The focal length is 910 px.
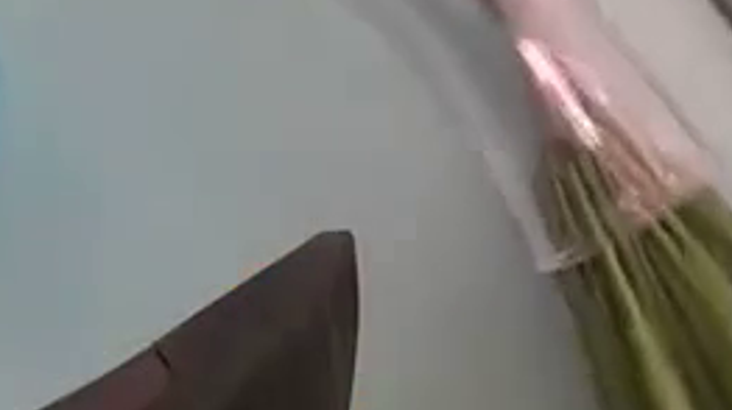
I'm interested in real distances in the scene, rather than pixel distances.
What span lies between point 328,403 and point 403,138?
135 mm

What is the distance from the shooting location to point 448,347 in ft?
0.739

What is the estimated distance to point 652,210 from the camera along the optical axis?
207 millimetres

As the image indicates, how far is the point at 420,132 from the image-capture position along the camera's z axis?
8.73 inches

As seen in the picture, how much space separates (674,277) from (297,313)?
0.146 m

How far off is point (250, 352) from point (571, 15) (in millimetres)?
156

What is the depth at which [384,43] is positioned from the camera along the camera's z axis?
22.2 cm

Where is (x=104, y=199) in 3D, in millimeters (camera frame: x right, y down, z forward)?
(-67, -2, 246)

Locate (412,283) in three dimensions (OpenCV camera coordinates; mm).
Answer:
(12, 19, 226)

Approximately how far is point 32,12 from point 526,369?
0.520 ft

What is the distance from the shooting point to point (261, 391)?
0.073 metres

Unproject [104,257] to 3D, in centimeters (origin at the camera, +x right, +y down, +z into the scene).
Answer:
(-6.7, 1.3, 24.8)

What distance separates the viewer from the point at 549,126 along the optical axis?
0.213m

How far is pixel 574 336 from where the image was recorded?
0.216 meters

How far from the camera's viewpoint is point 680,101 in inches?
8.01

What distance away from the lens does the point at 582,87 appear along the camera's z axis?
21.0cm

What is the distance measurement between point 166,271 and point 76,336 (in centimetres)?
3.1

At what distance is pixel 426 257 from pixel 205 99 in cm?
7.0
